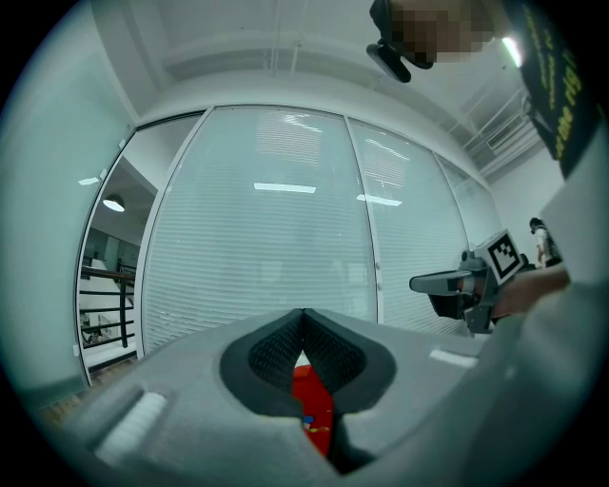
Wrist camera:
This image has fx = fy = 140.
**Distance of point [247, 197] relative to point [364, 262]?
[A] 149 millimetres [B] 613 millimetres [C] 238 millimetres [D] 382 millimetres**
B

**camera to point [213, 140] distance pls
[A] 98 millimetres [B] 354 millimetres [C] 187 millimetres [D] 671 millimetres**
D

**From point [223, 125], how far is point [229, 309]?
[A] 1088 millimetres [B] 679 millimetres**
A

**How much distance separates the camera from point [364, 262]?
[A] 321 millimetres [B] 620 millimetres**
B

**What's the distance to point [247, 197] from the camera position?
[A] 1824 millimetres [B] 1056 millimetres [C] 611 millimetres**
C

